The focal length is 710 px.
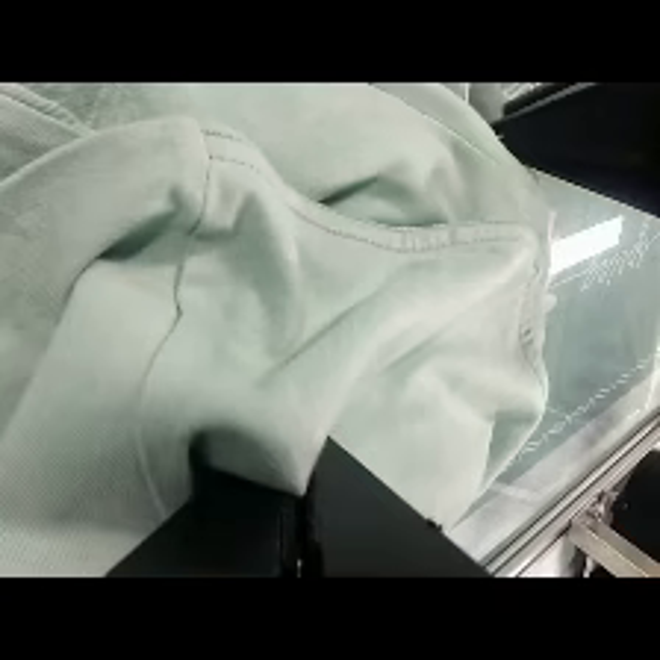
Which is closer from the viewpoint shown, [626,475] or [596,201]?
[596,201]

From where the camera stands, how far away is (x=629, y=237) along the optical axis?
0.48 meters

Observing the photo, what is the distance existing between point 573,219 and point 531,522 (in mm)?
218

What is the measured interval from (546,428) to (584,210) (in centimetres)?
14.6

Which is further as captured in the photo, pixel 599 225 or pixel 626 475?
pixel 626 475

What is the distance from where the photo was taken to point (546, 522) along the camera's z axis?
51.3cm

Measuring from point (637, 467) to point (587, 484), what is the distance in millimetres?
77

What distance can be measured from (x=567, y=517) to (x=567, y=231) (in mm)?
232

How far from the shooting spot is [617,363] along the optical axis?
0.53m

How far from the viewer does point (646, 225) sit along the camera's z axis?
49.6cm

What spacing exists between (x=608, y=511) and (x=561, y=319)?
8.61 inches

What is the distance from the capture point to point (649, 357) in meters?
0.58

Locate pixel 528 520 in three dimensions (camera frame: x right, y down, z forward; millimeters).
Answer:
(155, 125, 495)

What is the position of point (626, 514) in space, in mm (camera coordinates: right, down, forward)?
(262, 142, 583)

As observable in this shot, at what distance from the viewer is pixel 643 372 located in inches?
23.01

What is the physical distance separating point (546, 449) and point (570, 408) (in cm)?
3.5

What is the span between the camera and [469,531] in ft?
1.42

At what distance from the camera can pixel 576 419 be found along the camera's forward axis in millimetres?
506

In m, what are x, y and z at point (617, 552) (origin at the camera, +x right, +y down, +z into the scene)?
(0.232, 0.158, 0.531)

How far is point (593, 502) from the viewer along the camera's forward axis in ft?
1.83
